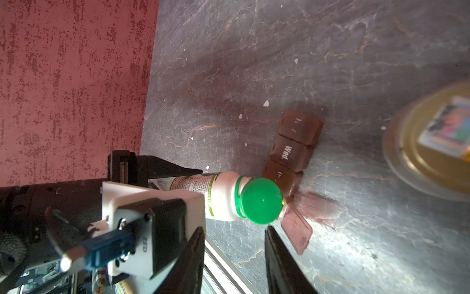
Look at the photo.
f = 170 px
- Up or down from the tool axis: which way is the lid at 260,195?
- For pointing at the lid at 260,195, the required vertical shift in the tool frame is down.
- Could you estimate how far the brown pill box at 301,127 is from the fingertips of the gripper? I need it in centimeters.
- The gap between the jaw tips and the brown pill box at 301,127 is about 12.4 cm.
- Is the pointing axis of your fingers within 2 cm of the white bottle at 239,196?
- no
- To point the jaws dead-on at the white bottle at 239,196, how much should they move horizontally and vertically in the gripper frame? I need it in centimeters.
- In the gripper's frame, pointing the fingers straight at the white bottle at 239,196 calls for a shift of 0.8 cm to the right and 3.0 cm down.
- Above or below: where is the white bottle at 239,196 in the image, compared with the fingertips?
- The white bottle at 239,196 appears above the fingertips in the image.
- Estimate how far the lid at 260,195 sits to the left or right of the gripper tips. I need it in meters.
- Relative to the jaws, the side-to-side position of the lid at 260,195 is 0.027 m to the right.
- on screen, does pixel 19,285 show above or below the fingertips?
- Pixel 19,285 appears below the fingertips in the camera image.
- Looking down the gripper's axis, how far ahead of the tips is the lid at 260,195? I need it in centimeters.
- Only counting the approach direction, the lid at 260,195 is forward of the fingertip plane by 5.4 cm.
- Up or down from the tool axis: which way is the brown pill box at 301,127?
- In the gripper frame, the vertical direction toward the brown pill box at 301,127 is up.
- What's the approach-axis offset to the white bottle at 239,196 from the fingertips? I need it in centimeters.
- For the fingertips to be even with the white bottle at 239,196, the arm must advance 6.1 cm.
